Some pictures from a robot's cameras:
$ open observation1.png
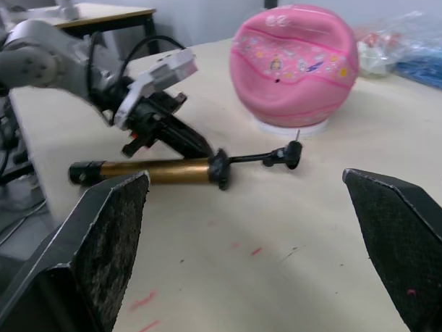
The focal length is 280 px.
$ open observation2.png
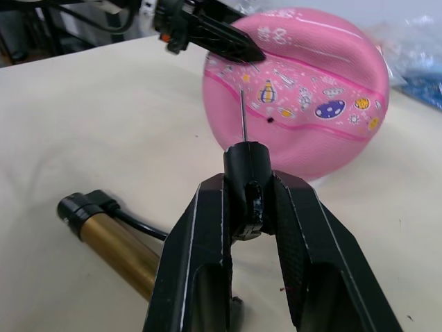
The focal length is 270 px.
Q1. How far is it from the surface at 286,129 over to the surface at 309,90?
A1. Measured in 3D, the distance from the surface at 286,129 to the surface at 309,90 is 3.8 centimetres.

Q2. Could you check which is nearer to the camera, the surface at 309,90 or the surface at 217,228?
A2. Of the surface at 217,228 and the surface at 309,90, the one nearer the lens is the surface at 217,228.

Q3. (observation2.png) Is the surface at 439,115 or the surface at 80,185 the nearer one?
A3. Between the surface at 439,115 and the surface at 80,185, the one more in the foreground is the surface at 80,185.

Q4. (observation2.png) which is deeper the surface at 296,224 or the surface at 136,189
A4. Comparing the surface at 296,224 with the surface at 136,189, the object at greater depth is the surface at 136,189.

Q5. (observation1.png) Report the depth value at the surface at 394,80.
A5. From the lens, the surface at 394,80 is about 54.4 centimetres away.

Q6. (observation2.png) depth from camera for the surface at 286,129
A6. From the lens, the surface at 286,129 is about 23.0 centimetres away.

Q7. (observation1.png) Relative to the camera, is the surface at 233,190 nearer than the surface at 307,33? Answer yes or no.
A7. yes

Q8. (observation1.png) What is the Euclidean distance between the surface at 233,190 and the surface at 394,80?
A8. Measured in 3D, the distance from the surface at 233,190 to the surface at 394,80 is 45.1 centimetres.

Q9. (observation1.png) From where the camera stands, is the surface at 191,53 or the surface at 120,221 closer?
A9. From the camera's viewpoint, the closer of the surface at 191,53 and the surface at 120,221 is the surface at 120,221.

